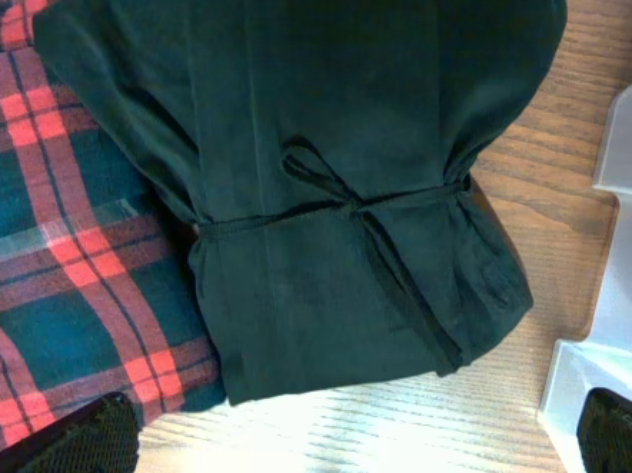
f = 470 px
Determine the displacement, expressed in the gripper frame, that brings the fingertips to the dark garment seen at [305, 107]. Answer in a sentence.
Go 0.022 m left, 0.032 m up and 0.184 m forward.
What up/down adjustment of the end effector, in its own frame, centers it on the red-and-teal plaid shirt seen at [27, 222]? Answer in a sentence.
The up/down offset of the red-and-teal plaid shirt seen at [27, 222] from the tool axis, in gripper coordinates, is 0.023 m down.
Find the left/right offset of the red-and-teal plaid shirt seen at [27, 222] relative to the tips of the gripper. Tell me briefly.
Roughly 0.172 m left.
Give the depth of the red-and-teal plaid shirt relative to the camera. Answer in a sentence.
That's 0.249 m.
